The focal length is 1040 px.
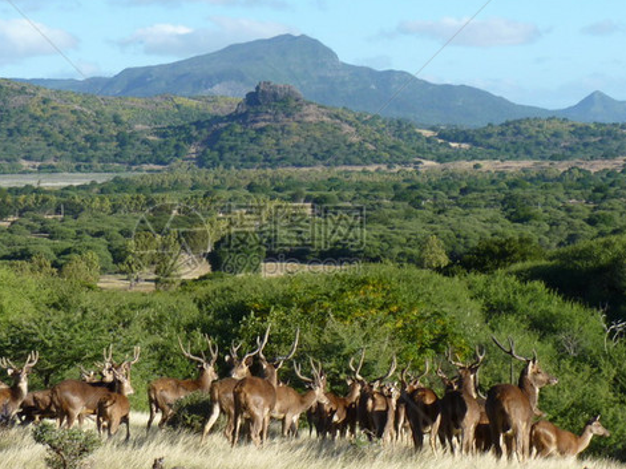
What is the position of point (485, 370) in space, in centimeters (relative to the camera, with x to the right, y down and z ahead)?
(508, 400, 3089)

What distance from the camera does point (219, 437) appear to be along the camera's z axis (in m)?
16.1

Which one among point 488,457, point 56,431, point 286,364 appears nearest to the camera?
point 56,431

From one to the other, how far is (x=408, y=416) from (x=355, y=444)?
216cm

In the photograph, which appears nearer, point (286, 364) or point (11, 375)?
point (11, 375)

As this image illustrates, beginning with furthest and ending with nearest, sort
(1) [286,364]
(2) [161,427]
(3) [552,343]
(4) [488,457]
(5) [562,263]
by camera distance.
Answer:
1. (5) [562,263]
2. (3) [552,343]
3. (1) [286,364]
4. (2) [161,427]
5. (4) [488,457]

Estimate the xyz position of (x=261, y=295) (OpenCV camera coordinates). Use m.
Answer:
(-1.88, 2.22, 37.44)

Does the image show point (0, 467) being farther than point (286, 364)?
No

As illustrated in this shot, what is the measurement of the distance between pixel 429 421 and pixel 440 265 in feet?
194

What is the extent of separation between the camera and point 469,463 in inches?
529

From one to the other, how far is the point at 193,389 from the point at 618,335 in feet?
89.4

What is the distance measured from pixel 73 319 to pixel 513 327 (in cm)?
1789

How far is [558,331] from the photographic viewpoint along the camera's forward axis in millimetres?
39075

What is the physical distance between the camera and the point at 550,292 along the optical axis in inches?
1859

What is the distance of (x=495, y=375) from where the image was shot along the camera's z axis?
3073 centimetres

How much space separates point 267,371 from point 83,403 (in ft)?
11.1

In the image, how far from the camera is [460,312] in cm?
3696

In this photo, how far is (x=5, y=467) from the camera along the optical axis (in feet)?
41.7

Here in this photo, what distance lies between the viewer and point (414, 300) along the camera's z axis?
3265 centimetres

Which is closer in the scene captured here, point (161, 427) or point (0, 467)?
point (0, 467)

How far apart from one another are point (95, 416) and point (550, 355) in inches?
796

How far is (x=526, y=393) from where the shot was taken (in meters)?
15.7

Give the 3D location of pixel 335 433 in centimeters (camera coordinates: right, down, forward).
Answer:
(37, 332, 1730)
